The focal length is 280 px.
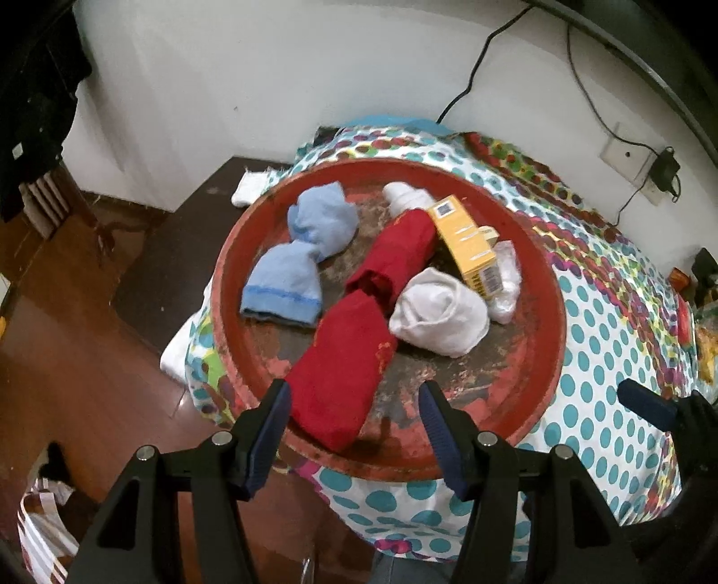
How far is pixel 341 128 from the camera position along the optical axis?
39.0 cm

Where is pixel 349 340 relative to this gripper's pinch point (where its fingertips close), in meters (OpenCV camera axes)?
(-0.003, -0.015, 0.039)

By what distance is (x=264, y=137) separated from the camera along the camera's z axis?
1.729ft

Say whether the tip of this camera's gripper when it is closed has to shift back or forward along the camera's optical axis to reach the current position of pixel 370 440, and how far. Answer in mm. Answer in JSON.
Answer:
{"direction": "forward", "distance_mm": 59}

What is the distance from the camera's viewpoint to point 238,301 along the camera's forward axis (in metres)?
0.23

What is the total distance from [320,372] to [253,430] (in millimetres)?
104

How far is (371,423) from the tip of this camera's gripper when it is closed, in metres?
0.08

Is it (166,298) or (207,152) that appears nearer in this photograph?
(166,298)

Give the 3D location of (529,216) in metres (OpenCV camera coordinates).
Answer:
(0.254, -0.135, 0.325)

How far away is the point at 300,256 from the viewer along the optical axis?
208 mm

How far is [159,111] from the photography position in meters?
0.50

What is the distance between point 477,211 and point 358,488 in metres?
0.31

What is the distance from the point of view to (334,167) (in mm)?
281

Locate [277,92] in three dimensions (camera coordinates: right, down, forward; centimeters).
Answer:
(-15.6, -43.8, 41.3)

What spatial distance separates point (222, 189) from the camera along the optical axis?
1.733 feet

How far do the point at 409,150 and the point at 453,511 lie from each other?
414mm

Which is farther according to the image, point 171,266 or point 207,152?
point 207,152

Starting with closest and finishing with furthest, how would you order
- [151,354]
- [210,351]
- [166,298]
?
[210,351], [166,298], [151,354]

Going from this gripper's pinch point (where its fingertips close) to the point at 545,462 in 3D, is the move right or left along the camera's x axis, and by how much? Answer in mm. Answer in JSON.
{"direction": "right", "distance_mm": 61}

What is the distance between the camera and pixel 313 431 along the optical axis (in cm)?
16.2

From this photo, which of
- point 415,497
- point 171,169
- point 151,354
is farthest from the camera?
point 151,354

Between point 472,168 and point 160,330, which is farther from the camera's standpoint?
point 160,330

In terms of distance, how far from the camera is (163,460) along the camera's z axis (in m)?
0.06

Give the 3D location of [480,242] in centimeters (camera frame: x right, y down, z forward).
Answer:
(9.7, -5.1, 19.2)

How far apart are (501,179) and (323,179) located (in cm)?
27.3

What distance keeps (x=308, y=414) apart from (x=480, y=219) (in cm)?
25.5

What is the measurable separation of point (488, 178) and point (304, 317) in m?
0.34
